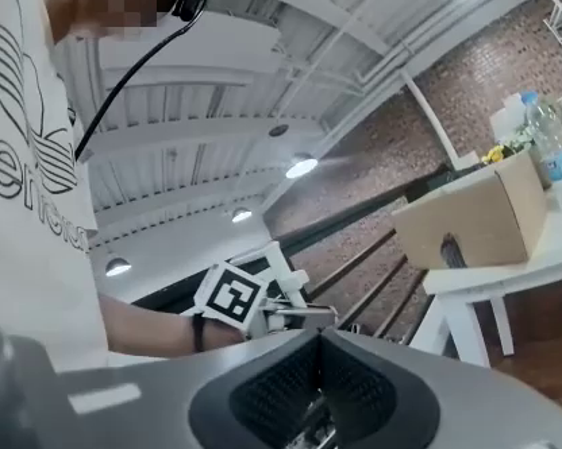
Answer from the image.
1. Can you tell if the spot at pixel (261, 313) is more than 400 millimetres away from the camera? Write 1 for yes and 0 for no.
0
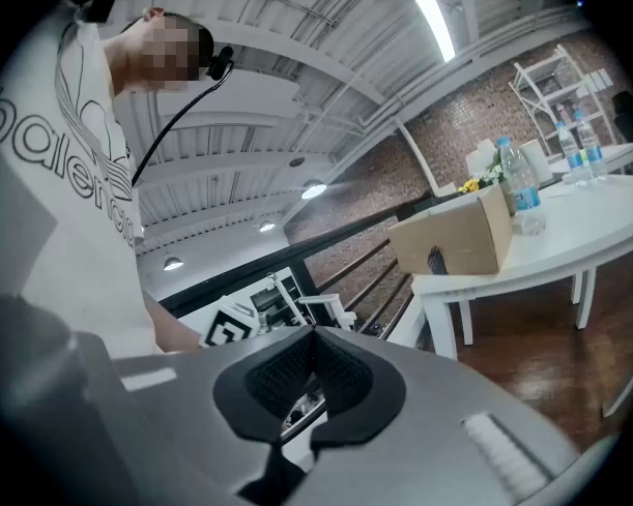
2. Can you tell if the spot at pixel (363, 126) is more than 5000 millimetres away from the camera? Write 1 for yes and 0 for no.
0
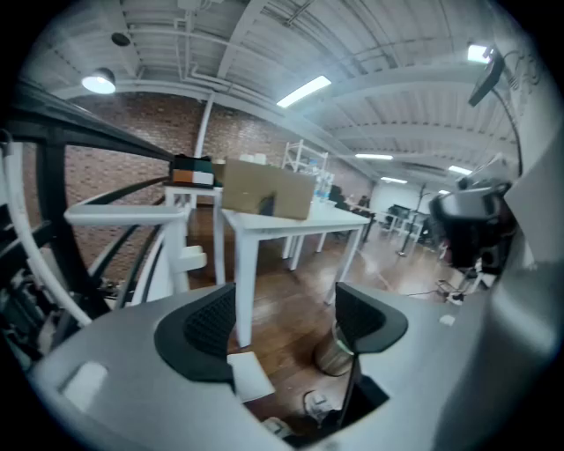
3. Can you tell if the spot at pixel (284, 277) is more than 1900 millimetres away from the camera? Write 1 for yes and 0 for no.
0
